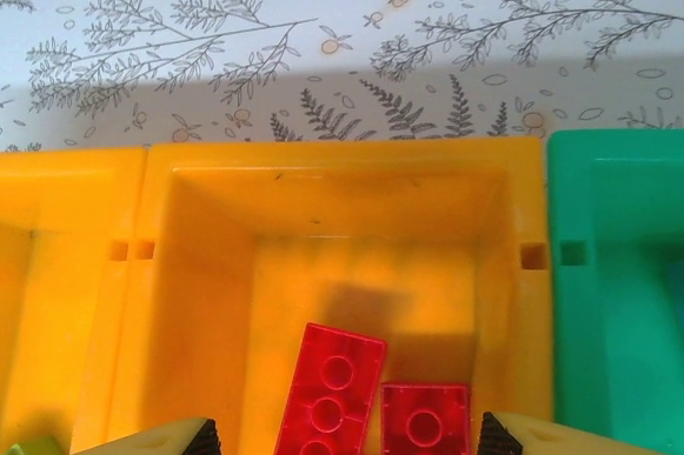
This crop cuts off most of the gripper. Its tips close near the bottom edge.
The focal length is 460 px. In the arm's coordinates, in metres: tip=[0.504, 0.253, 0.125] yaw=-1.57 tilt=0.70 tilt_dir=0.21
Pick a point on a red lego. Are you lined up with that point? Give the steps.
Red lego: pixel (425, 415)
Spot straight below the gripper: (385, 409)
Error right in the image ≈ 0.014 m
Error up in the image ≈ -0.003 m
Image right, in the arm's axes = (cos(yaw), sin(yaw)) = (cos(-1.57), sin(-1.57)) = (0.001, -1.000)
Image up, in the arm's axes = (-sin(yaw), cos(yaw)) = (1.000, 0.001)
Move = error right · image right + error up · image up = 0.014 · (0.001, -1.000) + (-0.003) · (1.000, 0.001) = (-0.003, -0.014) m
Target = tip + move = (0.504, 0.253) + (-0.003, -0.014) = (0.501, 0.239) m
Length of the move = √((-0.003)² + (-0.014)²) = 0.014 m
Lined up (within 0.02 m)? 0.014 < 0.02, so yes
